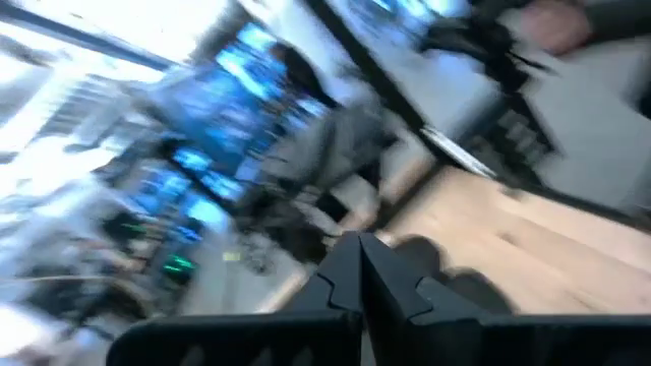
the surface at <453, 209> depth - 64.5 centimetres
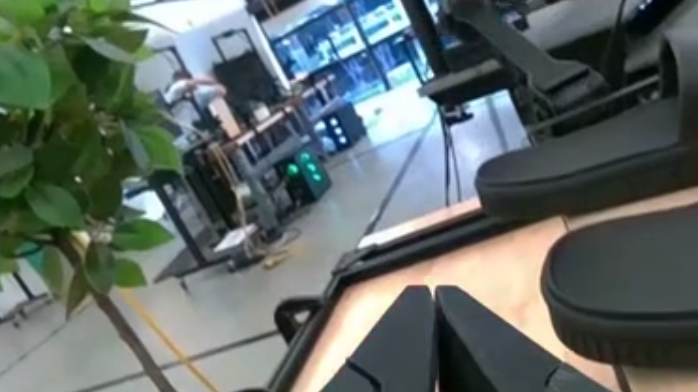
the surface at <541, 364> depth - 7.1 centimetres
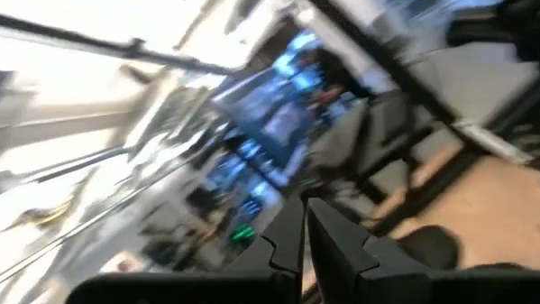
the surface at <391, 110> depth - 115.6 centimetres
